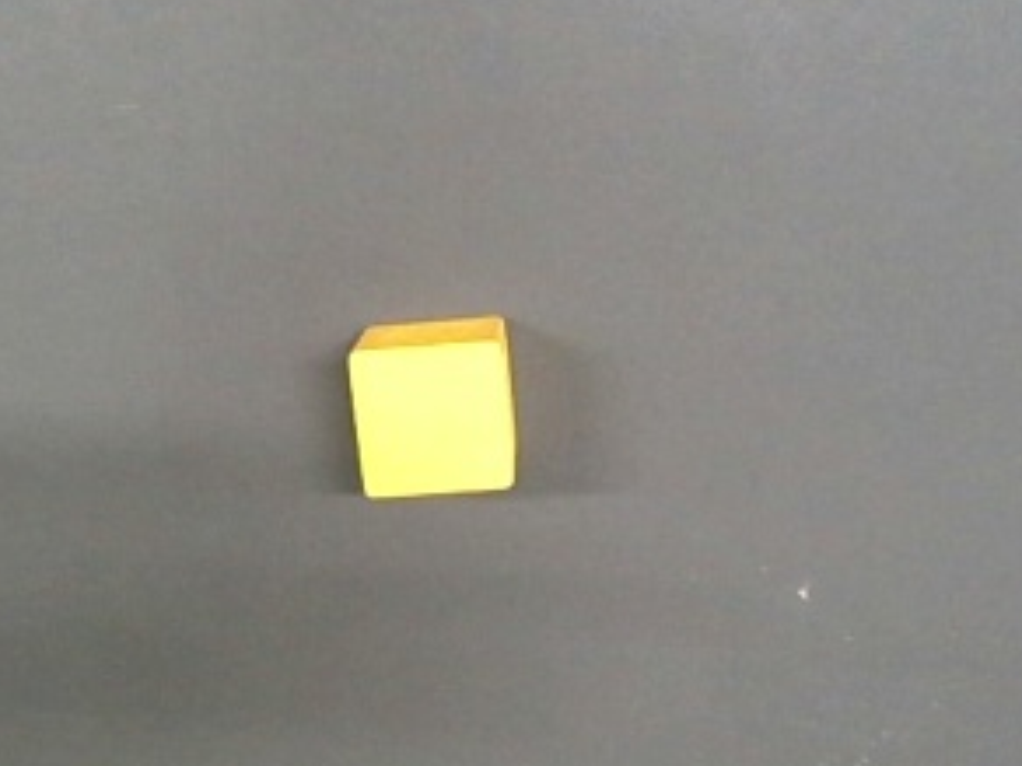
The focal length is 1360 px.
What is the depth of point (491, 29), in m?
0.462
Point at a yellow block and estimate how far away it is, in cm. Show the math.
Position in the image: (435, 400)
Edge pixels: (356, 413), (514, 402)
Span in the image = sqrt((514 - 356)**2 + (413 - 402)**2) = 158 px
Actual span ~ 5.1 cm
Distance from the camera = focal length * actual span / span in the image = 1360 * 5.1 / 158 = 43.9 cm
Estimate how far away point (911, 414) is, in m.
0.483
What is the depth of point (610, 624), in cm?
50.6
